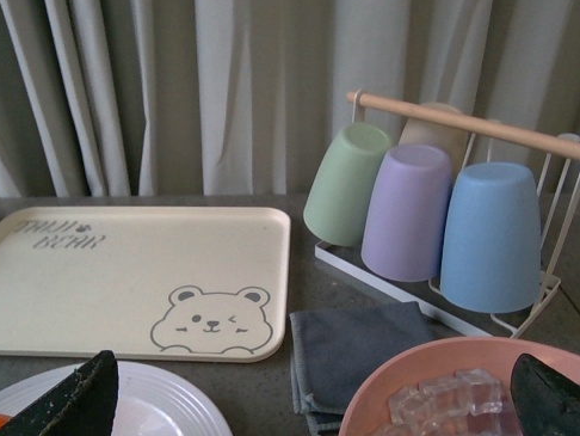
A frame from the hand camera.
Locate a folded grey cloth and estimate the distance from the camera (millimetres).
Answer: (353, 343), 412 millimeters
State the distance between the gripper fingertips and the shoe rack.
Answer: I can't spot any shoe rack.
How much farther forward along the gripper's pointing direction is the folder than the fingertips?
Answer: I can't tell, because I don't see any folder.
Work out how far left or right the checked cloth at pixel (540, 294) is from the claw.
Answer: I can't find the checked cloth in this picture.
